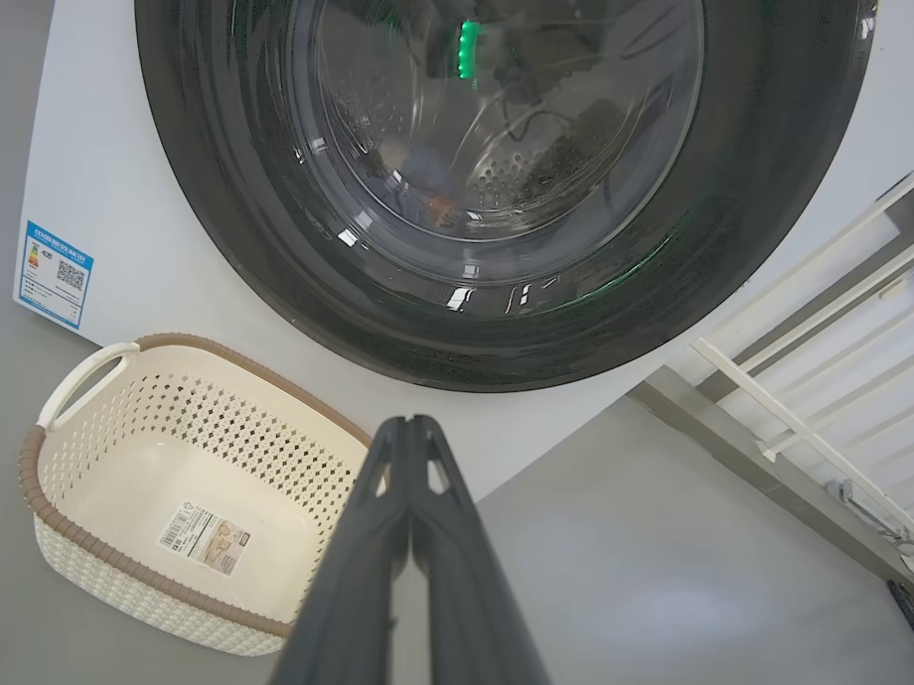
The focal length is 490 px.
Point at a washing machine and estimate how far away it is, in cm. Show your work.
Pixel: (444, 196)
Edges: (19, 248), (811, 248)
Span in pixels = 811 − 19 = 792 px
Physical span ≈ 71.1 cm
Distance = focal length × physical span ÷ span in pixels = 490 × 71.1 ÷ 792 = 44.0 cm
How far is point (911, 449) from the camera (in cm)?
131.6
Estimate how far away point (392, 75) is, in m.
0.36
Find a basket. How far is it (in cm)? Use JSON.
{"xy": [188, 472], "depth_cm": 51.0}
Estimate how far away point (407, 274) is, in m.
0.41
